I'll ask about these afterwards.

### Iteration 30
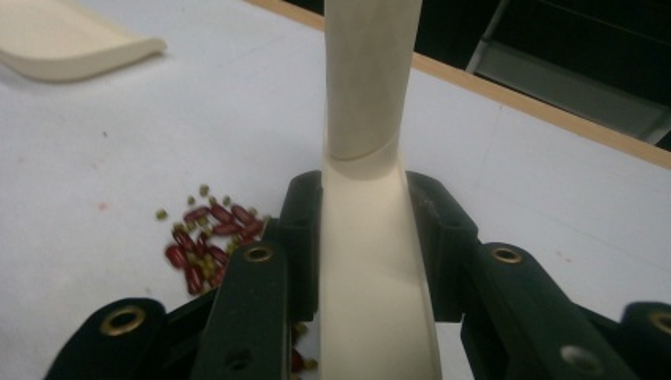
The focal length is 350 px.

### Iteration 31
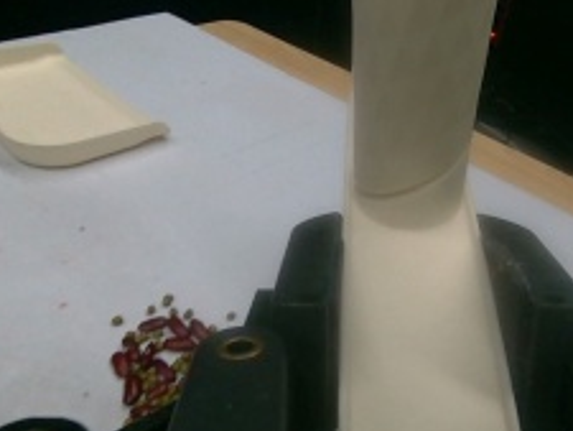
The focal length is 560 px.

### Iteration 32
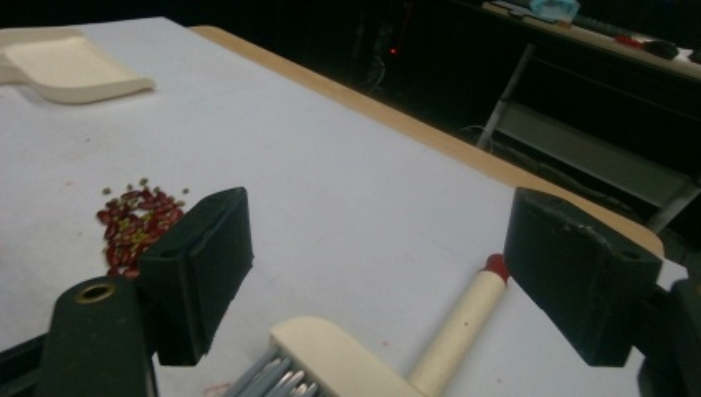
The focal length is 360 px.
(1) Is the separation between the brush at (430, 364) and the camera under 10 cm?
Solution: no
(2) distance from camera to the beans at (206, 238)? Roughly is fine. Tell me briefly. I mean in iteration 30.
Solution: 18 cm from the camera.
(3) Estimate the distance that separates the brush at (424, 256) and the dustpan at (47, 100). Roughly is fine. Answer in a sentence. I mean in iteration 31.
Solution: The distance is about 44 cm.
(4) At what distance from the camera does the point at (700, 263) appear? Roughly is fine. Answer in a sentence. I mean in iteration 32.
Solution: The point at (700, 263) sits about 145 cm away.
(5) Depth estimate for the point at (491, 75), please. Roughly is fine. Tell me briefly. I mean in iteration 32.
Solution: Estimated at 156 cm.
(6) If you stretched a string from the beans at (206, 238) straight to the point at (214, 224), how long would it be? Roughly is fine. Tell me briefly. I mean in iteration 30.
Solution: About 1 cm, straight-line.
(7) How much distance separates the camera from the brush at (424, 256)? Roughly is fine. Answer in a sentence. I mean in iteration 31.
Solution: That's 9 cm.
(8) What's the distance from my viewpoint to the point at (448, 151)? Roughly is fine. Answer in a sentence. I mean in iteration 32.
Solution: I'd say 48 cm.
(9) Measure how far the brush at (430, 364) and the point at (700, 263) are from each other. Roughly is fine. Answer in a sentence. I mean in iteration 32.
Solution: I'd say 185 cm.
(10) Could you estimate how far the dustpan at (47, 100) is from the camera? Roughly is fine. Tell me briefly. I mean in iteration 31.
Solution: Looks like 47 cm.
